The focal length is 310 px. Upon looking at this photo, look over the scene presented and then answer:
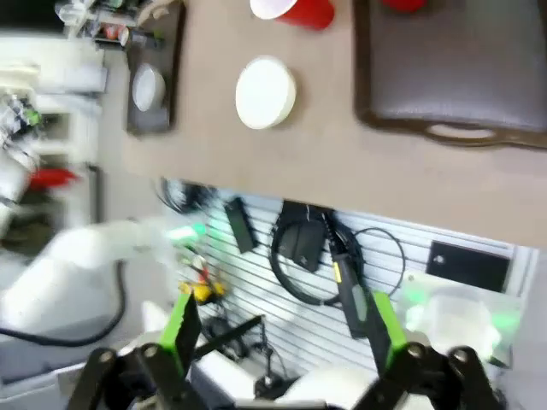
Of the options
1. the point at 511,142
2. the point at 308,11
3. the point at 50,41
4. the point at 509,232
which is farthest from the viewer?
the point at 50,41

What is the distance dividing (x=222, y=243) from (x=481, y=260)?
26.05 inches

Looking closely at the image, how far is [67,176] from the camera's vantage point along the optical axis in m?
3.285

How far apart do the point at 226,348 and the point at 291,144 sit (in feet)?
2.182

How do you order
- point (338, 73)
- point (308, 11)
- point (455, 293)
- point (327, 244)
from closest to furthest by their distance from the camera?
point (308, 11) → point (338, 73) → point (455, 293) → point (327, 244)

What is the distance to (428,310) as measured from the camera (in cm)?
46.3

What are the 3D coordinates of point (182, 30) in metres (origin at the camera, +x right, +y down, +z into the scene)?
(-0.242, -0.460, 0.668)

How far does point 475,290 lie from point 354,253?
0.812 ft

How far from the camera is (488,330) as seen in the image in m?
0.408

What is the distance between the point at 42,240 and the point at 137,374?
14.293 ft

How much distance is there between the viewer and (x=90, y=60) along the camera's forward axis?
3.227 m

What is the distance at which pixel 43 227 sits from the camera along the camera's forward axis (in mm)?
3210

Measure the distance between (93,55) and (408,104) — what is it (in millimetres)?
4348

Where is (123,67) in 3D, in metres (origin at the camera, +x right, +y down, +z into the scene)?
(-1.745, -1.636, 2.944)

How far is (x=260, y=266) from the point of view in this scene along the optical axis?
2.585 feet

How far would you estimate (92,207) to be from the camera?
12.163ft

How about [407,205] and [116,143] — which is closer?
[407,205]

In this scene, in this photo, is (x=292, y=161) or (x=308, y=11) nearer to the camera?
(x=308, y=11)

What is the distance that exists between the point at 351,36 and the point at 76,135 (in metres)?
4.096

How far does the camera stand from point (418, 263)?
520 mm

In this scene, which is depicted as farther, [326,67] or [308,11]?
[326,67]

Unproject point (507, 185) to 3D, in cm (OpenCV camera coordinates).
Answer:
(27.3, -3.1, 29.8)

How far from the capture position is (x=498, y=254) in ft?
1.370
